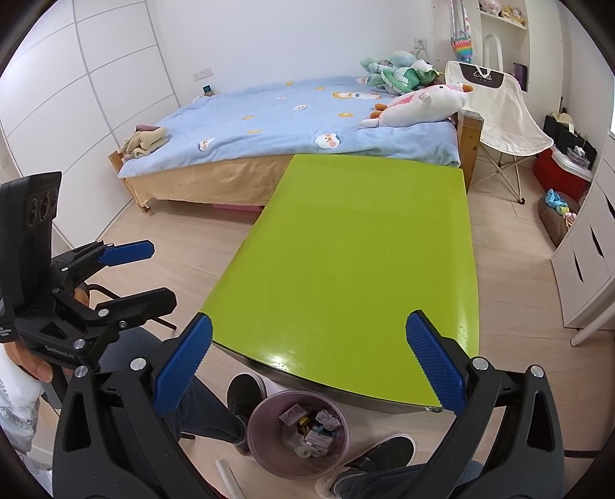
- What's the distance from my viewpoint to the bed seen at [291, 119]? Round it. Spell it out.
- Thirty-six inches
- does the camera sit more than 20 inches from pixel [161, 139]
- Yes
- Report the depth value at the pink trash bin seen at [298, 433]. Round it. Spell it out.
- Nineteen inches
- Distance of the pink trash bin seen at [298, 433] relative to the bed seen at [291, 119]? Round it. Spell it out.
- Forty-five inches
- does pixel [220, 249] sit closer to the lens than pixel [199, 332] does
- No
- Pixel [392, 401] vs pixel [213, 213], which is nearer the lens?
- Pixel [392, 401]
